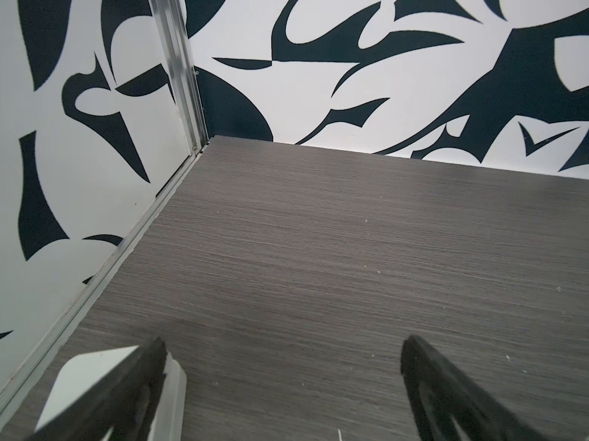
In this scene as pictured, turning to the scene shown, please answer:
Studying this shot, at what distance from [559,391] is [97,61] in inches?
21.58

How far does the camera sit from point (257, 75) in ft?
1.374

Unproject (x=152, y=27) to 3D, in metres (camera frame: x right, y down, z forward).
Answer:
(-0.217, -0.276, 0.355)

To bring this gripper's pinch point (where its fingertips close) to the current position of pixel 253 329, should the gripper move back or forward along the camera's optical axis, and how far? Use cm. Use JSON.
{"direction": "forward", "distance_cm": 13.7}

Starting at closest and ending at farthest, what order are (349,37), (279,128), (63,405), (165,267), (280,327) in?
(63,405)
(280,327)
(165,267)
(349,37)
(279,128)

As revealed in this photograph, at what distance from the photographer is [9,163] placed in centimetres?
21.0

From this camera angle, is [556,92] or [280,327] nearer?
[280,327]

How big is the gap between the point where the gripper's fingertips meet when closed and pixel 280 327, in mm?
147

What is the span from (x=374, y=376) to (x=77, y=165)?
371mm

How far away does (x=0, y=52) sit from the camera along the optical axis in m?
0.191

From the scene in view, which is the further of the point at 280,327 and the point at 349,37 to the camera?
the point at 349,37

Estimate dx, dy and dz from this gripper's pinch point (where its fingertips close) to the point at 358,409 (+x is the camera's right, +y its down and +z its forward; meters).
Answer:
(0.054, 0.089, 0.103)

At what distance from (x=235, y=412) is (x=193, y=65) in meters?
0.478

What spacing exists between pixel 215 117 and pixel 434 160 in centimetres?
42.7

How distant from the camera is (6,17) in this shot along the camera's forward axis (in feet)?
0.627

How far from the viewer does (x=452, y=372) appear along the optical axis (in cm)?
7.5

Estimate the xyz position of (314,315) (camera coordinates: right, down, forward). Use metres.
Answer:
(0.019, 0.085, 0.245)

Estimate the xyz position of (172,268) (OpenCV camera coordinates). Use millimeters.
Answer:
(-136, 50, 269)

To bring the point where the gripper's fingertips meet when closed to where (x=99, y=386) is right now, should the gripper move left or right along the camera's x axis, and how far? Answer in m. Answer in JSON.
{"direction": "left", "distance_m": 0.052}

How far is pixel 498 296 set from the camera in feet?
0.882

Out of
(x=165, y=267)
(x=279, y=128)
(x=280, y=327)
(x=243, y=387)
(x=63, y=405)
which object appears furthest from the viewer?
(x=279, y=128)

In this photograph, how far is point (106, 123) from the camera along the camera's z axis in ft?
0.985

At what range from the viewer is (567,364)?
0.229 metres

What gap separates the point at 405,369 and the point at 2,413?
1.171ft

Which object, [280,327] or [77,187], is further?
[77,187]

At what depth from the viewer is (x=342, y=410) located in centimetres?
19.7

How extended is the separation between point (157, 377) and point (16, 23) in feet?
1.018
